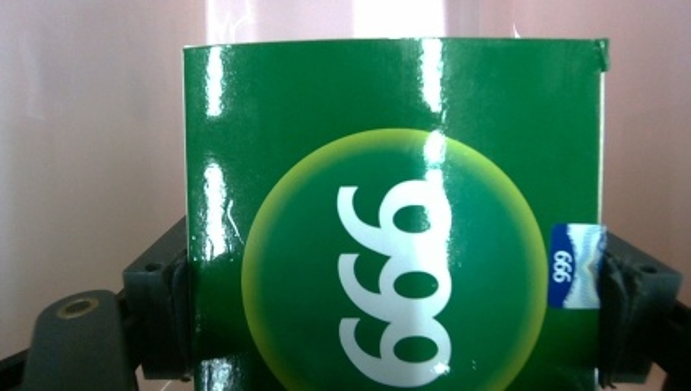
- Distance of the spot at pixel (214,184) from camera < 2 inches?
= Nope
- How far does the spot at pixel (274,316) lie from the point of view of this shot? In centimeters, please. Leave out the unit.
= 6.8
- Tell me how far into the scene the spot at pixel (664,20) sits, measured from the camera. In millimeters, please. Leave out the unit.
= 194
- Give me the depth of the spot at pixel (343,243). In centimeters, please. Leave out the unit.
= 6.6
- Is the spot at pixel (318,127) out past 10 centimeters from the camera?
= Nope
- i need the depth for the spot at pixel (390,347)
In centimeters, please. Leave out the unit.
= 6.7
